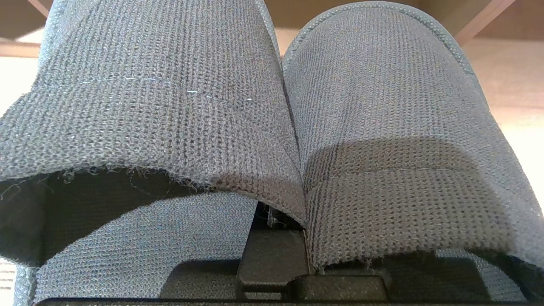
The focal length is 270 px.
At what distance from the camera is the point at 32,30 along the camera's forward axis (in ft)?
1.970
